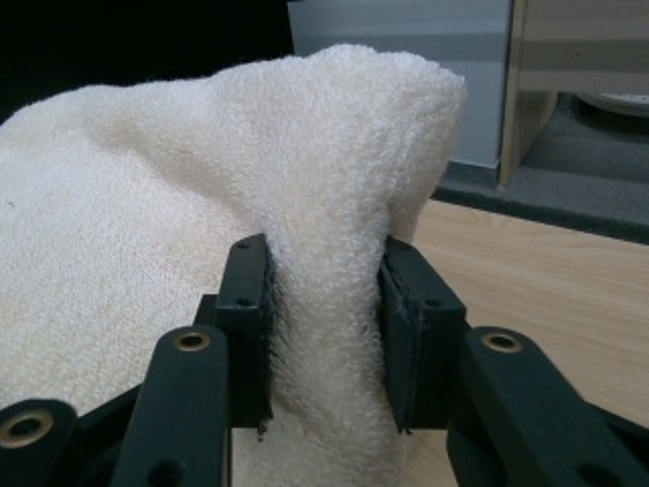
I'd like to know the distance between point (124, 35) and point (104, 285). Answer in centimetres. 116.5 cm
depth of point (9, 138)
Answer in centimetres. 16.8 cm
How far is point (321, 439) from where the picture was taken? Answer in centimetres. 8.9 cm
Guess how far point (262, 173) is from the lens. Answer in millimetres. 105 mm
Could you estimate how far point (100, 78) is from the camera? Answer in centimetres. 103.6 cm
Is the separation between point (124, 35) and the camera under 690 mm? no
